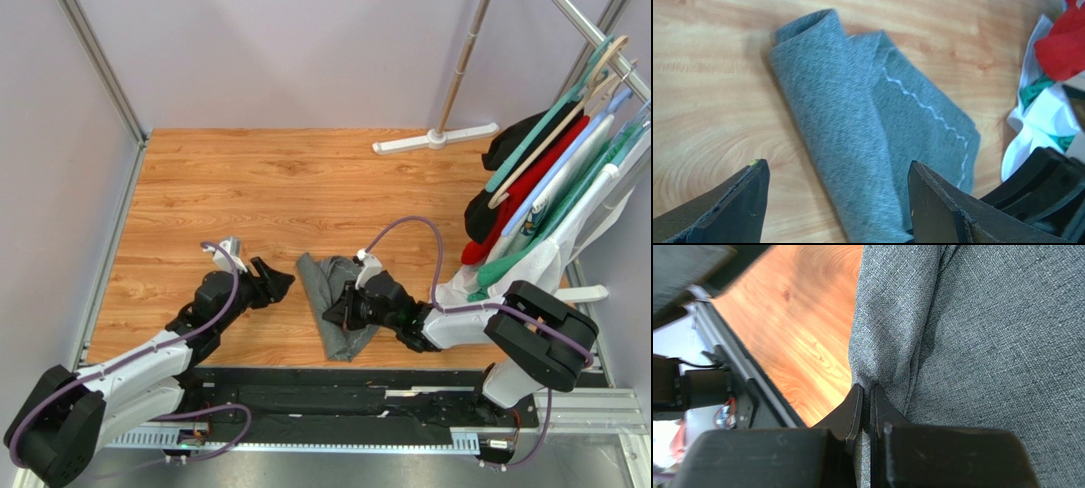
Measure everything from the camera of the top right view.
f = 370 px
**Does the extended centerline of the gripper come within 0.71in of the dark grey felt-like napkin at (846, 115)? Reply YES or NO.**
NO.

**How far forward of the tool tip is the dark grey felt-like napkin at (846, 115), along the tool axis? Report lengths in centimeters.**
6.7

